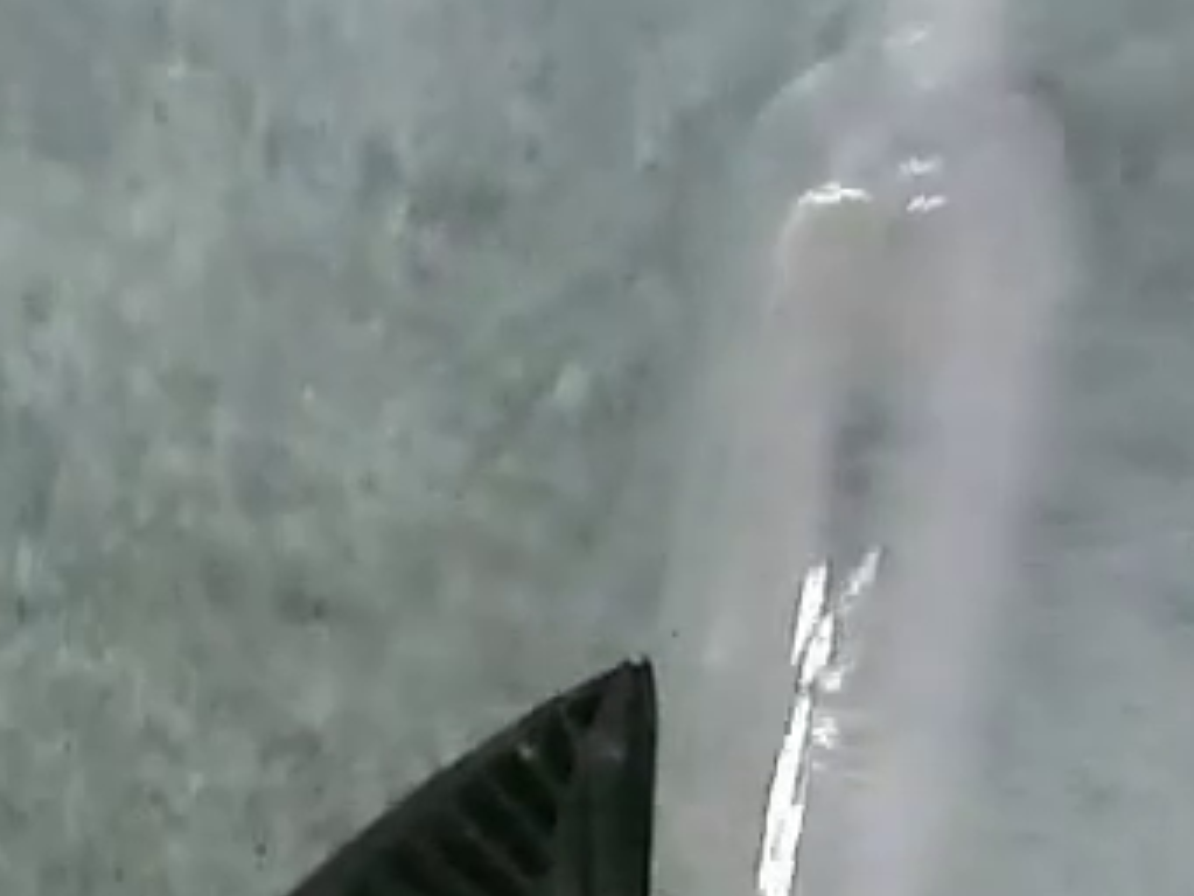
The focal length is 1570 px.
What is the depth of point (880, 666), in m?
0.22
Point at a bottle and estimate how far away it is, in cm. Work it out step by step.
Position in the image: (898, 278)
Endpoints: (699, 395), (1037, 456)
Size in pixels = sqrt((1037 - 699)**2 + (456 - 395)**2) = 343 px
Physical size ~ 4.7 cm
Depth = focal length * physical size / size in pixels = 1570 * 4.7 / 343 = 21.5 cm
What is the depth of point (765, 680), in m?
0.21
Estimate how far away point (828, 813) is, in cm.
21.9
